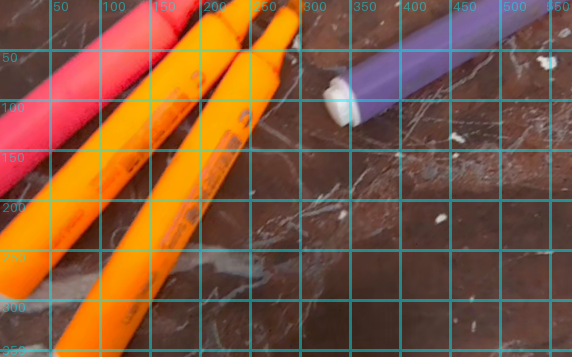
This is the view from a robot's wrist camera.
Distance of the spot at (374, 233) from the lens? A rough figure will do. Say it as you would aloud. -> fifteen centimetres
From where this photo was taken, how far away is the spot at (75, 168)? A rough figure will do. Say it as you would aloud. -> fourteen centimetres
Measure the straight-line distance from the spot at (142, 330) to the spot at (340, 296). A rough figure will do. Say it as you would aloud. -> six centimetres
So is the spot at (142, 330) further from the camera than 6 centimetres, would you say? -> yes
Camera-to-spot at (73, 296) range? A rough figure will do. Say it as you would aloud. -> fifteen centimetres
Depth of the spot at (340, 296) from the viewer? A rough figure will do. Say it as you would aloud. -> fifteen centimetres
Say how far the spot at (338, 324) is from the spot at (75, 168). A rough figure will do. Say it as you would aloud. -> eight centimetres
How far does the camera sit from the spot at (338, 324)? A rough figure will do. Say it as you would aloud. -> fourteen centimetres
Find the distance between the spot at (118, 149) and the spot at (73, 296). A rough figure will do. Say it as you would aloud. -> four centimetres
